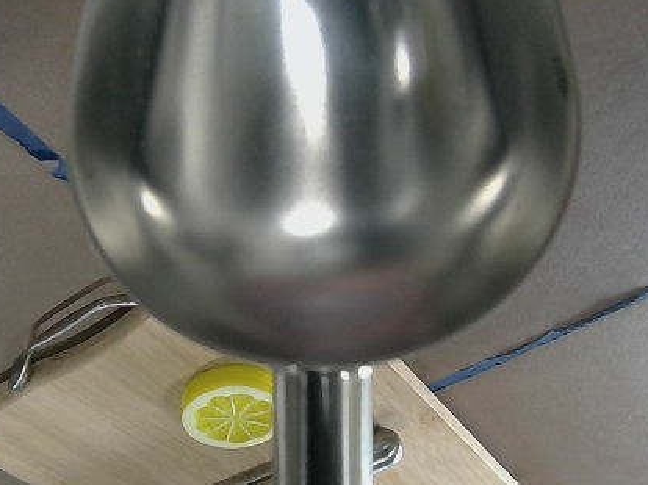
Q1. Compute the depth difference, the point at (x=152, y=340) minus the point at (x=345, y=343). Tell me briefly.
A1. 11.0 inches farther.

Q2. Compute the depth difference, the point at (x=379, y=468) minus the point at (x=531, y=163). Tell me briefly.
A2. 13.5 inches farther.

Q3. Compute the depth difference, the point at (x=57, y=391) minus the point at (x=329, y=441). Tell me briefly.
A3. 11.5 inches farther.

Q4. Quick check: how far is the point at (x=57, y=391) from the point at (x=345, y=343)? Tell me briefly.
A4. roughly 13.3 inches

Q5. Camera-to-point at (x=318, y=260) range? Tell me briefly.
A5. Maybe 3.7 inches.

